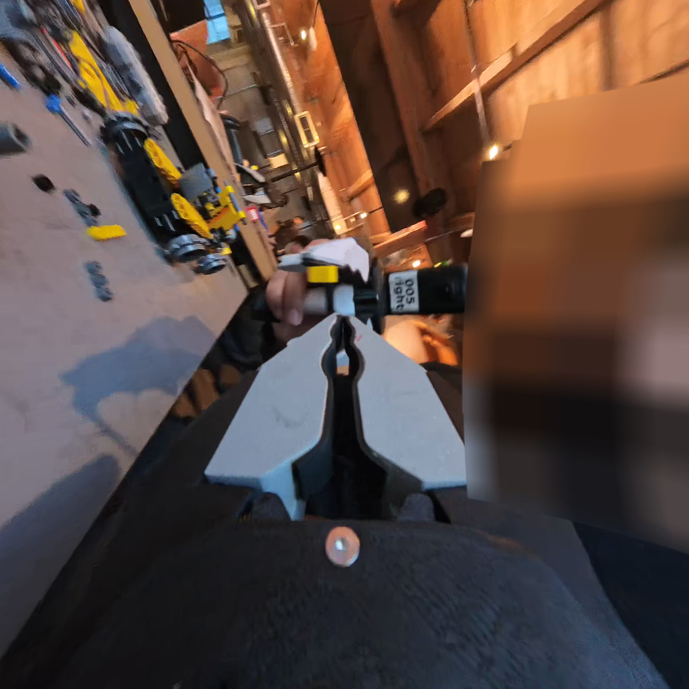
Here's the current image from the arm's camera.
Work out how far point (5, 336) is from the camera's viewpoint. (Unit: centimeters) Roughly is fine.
10 cm.

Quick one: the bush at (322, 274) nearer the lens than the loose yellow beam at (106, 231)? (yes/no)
Yes.

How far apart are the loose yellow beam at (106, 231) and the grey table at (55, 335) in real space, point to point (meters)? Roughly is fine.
0.10 m.

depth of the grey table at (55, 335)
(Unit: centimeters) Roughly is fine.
12 cm.

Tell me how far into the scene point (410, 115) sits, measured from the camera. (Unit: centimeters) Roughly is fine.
359 cm.

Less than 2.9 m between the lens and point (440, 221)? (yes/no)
No.

